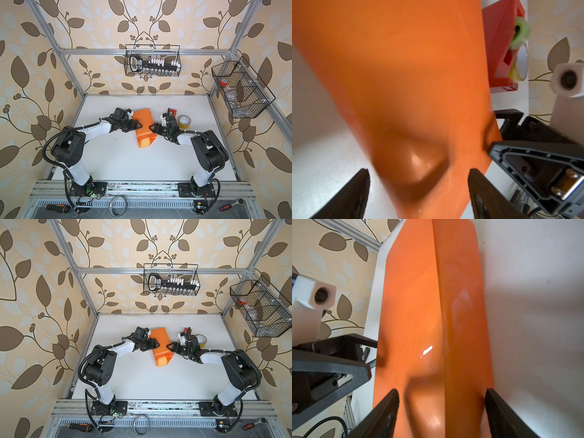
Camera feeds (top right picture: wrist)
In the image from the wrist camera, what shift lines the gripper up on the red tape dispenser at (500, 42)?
14.2 centimetres to the right, then 7.3 centimetres up

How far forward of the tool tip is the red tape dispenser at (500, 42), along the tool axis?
18.0 centimetres

